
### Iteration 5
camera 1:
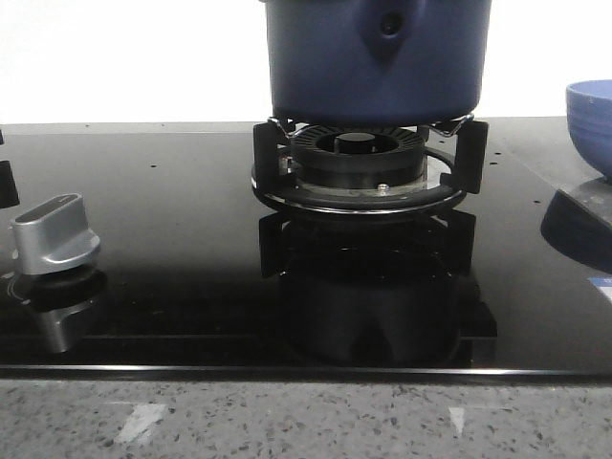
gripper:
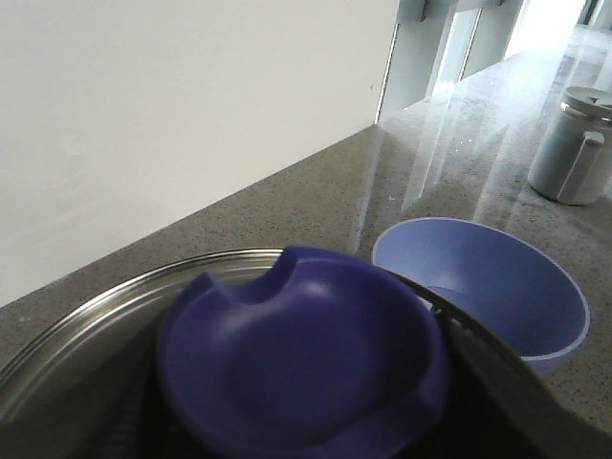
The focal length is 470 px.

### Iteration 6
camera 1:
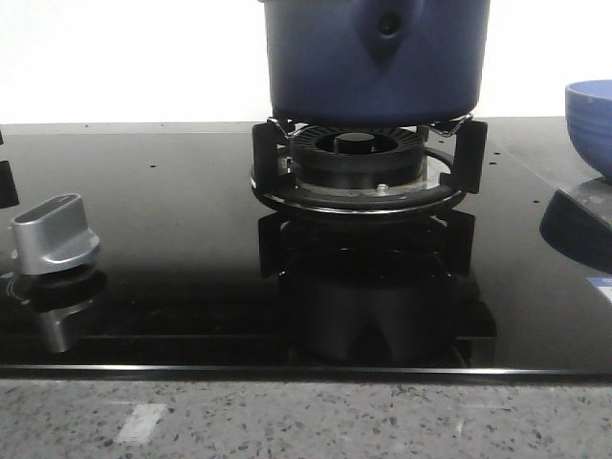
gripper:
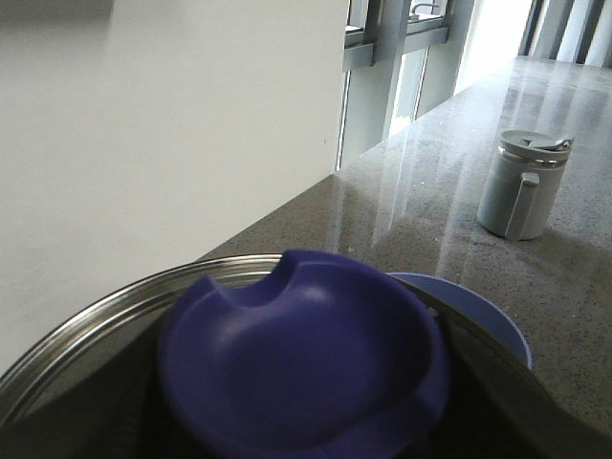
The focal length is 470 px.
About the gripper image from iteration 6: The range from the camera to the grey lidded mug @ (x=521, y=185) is 22.4 in.
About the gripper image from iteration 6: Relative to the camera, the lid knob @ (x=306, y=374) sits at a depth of 3.6 in.
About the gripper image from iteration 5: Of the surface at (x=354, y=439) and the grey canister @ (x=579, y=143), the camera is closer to the surface at (x=354, y=439).
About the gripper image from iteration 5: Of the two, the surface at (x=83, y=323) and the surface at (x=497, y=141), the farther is the surface at (x=497, y=141).
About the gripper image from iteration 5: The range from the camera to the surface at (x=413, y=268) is 15.5 in.
